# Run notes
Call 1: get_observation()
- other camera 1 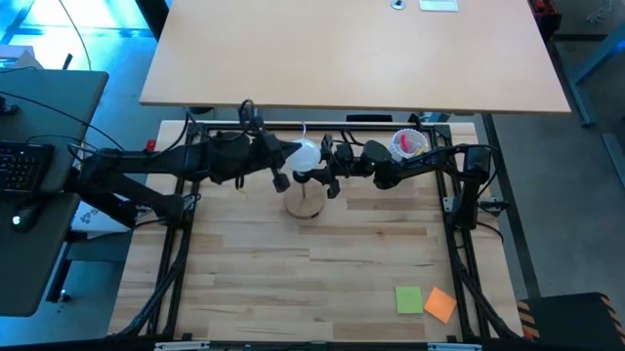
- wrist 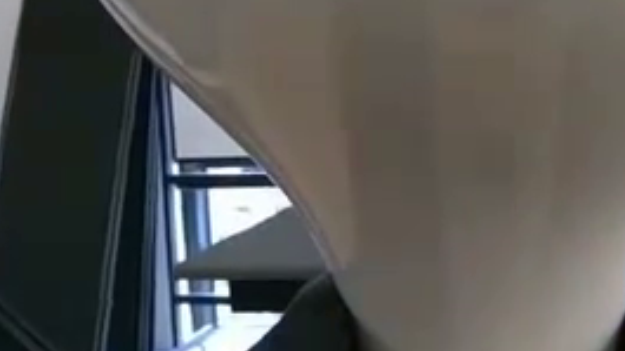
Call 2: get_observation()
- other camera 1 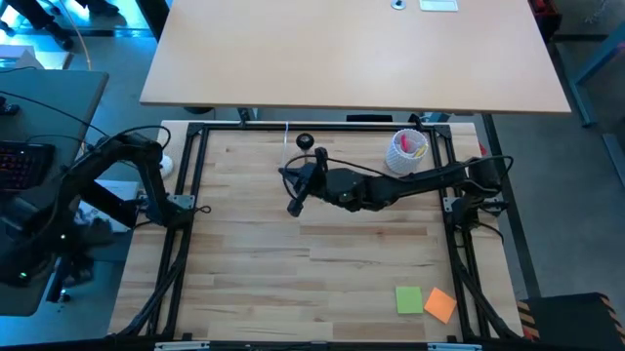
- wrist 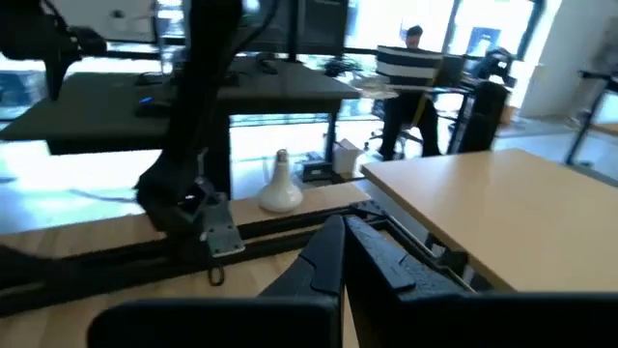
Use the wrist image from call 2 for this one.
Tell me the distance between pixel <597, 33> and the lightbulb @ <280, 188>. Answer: 5.507 meters.
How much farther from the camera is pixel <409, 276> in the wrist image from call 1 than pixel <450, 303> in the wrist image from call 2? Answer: 0.042 meters.
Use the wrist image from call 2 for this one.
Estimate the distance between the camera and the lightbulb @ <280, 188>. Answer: 0.637 meters.
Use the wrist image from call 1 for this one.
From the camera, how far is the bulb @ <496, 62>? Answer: 0.067 meters.
